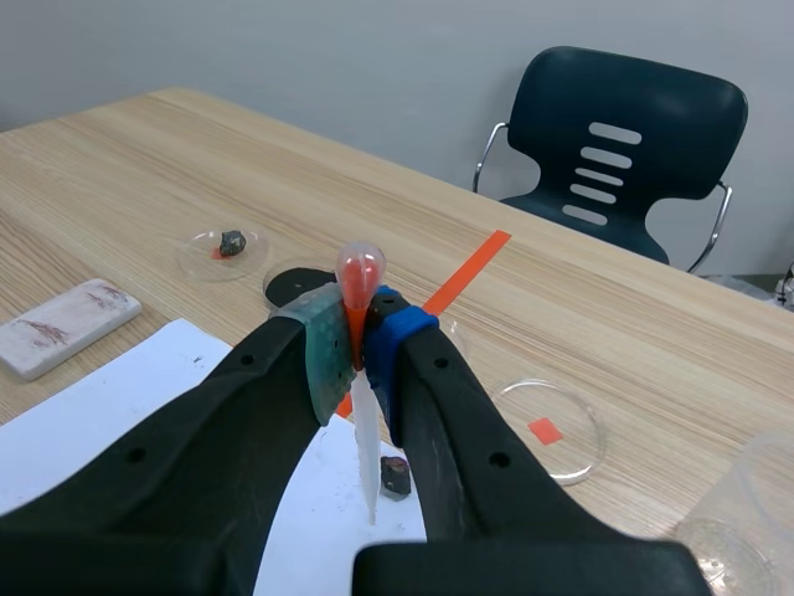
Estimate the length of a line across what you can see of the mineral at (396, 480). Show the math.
Physical size ≈ 2.7 cm
Edge pixels: (396, 457), (396, 498)
Size in the image = 498 - 457 = 41 px
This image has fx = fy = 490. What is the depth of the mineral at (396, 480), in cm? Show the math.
Distance from the camera = focal length × physical size / size in the image = 490 × 2.7 / 41 = 32.3 cm
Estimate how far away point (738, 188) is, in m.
1.44
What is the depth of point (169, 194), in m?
0.60
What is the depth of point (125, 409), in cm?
36.3
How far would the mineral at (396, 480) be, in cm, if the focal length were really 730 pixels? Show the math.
Distance from the camera = focal length × physical size / size in the image = 730 × 2.7 / 41 = 48.1 cm
